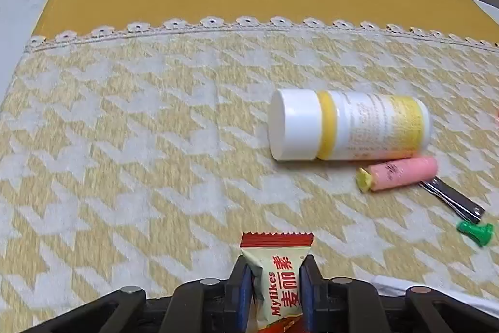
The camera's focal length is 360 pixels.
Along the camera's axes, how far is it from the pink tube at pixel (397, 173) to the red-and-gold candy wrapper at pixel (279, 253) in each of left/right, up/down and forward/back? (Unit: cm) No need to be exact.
8 cm to the left / 3 cm down / 9 cm back
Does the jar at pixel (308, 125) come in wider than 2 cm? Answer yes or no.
yes
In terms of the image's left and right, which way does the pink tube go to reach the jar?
left
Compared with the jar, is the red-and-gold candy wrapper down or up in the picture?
down
